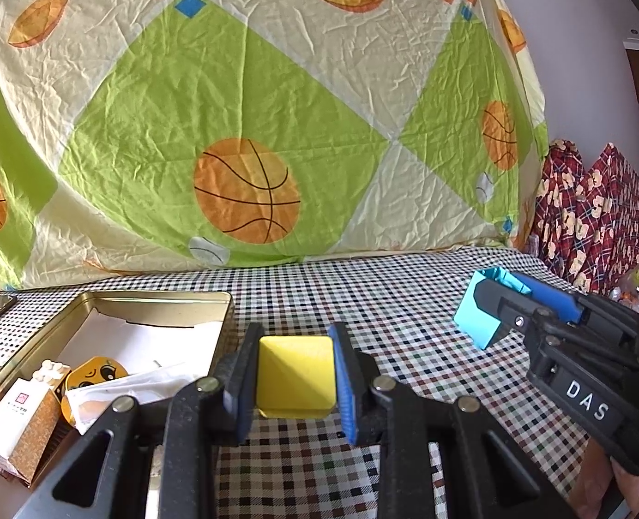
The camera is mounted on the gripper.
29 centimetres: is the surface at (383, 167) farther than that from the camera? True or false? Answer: True
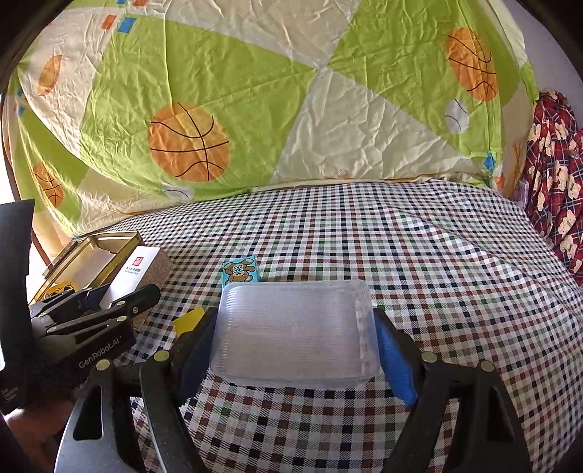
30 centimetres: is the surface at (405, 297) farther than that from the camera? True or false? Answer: False
